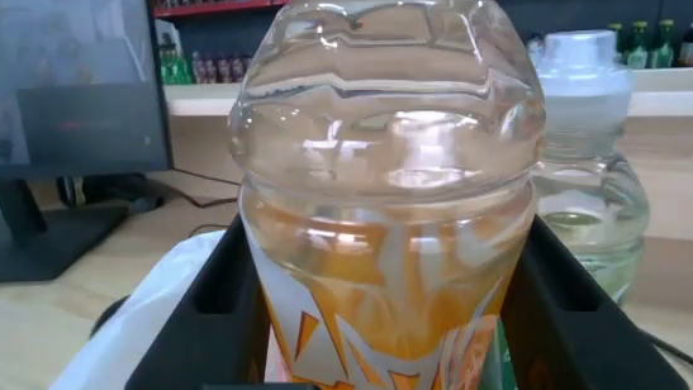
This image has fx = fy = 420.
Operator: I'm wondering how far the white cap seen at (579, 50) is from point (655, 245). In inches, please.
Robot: 16 in
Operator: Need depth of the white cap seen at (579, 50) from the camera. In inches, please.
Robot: 6 in
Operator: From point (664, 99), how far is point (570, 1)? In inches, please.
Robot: 66 in
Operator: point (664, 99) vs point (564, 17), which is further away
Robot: point (564, 17)
